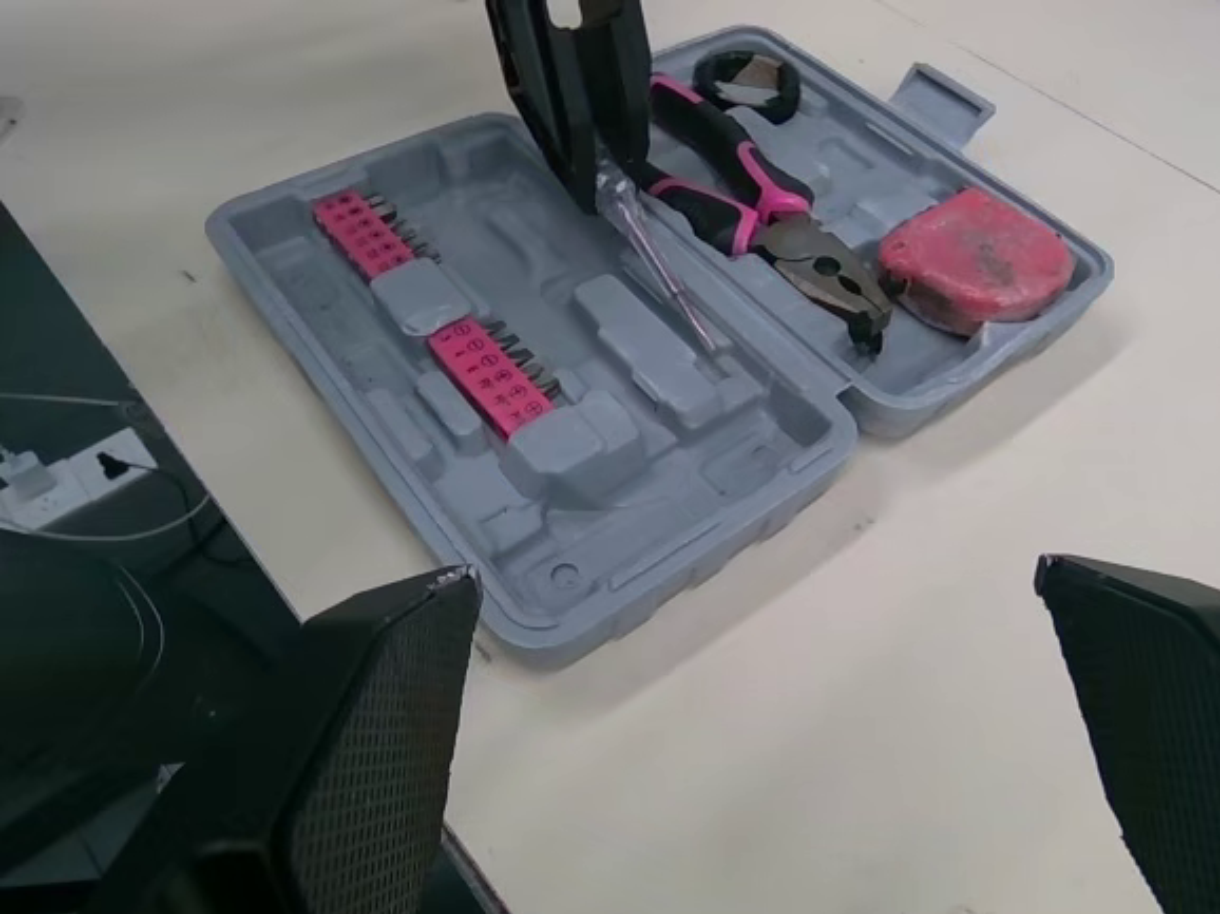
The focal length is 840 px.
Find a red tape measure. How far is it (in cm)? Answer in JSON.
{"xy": [976, 258], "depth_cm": 28.5}
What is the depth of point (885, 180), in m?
0.327
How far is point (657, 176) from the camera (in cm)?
30.7
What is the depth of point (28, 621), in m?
0.341
